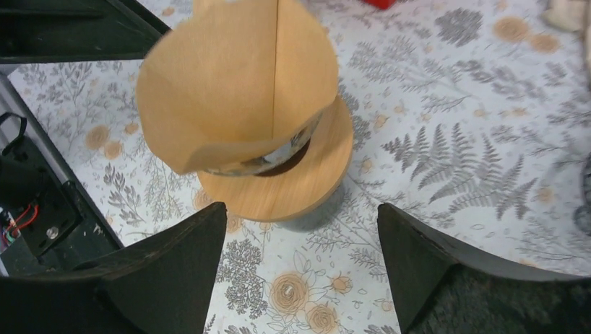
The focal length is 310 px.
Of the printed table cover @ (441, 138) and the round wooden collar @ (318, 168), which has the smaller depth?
round wooden collar

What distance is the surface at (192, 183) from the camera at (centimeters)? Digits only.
39.5

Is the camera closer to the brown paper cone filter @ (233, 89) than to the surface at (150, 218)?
yes

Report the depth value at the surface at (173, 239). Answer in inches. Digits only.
3.8

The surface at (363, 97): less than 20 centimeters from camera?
no

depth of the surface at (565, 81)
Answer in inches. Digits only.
13.5

